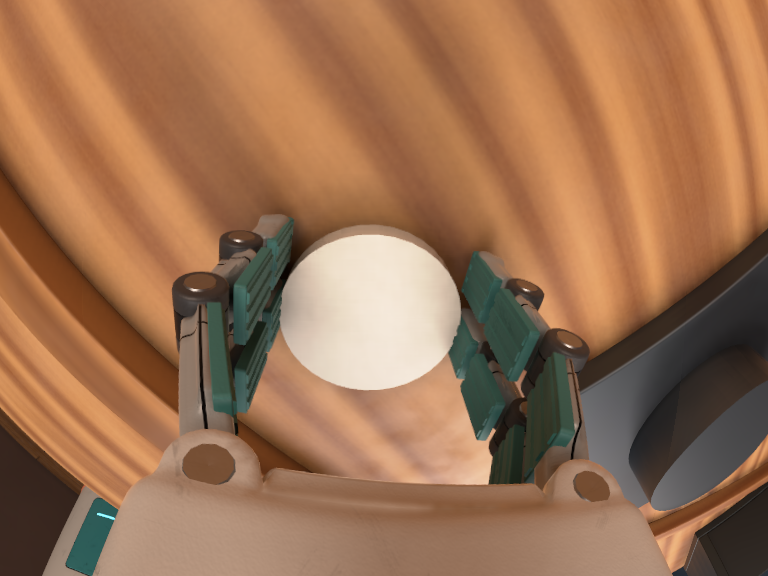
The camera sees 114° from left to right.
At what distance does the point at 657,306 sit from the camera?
0.587 feet

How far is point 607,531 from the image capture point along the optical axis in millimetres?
44

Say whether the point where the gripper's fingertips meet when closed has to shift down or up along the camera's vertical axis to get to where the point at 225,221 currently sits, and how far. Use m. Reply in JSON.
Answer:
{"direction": "up", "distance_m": 0.034}

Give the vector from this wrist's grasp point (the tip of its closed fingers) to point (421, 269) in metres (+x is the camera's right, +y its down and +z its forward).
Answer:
(0.018, -0.013, 0.000)

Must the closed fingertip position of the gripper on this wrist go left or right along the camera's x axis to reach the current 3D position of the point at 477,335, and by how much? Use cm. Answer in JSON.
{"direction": "right", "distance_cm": 4.1}

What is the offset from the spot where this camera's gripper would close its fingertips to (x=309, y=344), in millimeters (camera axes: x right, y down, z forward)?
(-29, 18, 14)

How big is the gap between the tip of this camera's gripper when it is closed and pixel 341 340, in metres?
0.026

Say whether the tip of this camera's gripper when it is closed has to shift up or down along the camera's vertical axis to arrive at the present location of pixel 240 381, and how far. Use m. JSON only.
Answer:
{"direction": "down", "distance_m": 0.022}

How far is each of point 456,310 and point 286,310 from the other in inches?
2.77

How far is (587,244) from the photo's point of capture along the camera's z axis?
161 mm

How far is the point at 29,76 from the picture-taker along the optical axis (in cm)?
10.7

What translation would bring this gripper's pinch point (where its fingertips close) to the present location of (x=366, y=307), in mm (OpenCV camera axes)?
(-4, 2, 6)

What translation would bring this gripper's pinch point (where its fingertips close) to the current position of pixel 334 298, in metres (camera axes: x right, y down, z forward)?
(-0.017, -0.002, 0.004)

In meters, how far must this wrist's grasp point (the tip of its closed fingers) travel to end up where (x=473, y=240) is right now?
0.049

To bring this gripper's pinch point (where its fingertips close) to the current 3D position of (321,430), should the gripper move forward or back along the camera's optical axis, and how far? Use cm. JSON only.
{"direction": "forward", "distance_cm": 5.8}

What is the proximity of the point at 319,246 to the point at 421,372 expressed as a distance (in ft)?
0.242

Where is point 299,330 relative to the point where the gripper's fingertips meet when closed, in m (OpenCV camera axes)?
(-0.033, 0.012, 0.010)

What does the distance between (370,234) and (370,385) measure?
0.239 ft

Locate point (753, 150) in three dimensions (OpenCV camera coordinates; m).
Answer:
(0.210, -0.078, 0.136)

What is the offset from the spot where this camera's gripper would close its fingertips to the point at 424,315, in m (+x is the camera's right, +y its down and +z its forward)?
(0.020, 0.005, 0.009)
